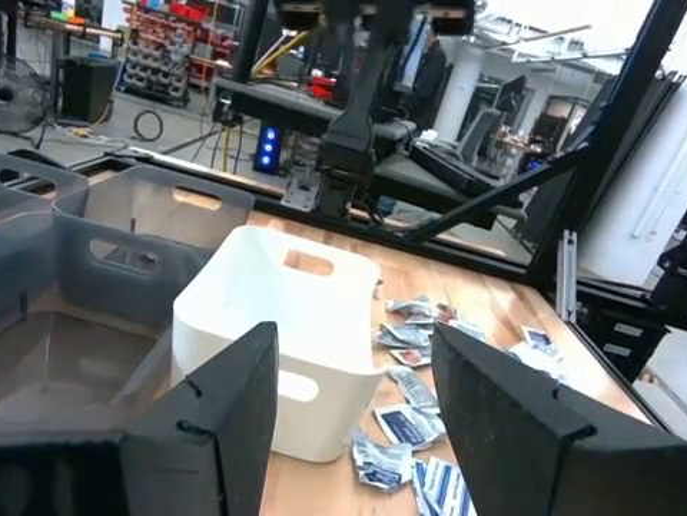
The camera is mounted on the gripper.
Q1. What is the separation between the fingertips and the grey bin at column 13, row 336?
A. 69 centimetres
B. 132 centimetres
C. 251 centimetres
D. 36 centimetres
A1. D

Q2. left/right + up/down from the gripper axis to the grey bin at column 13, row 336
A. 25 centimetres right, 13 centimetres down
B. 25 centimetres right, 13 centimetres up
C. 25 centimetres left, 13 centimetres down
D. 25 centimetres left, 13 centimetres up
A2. C

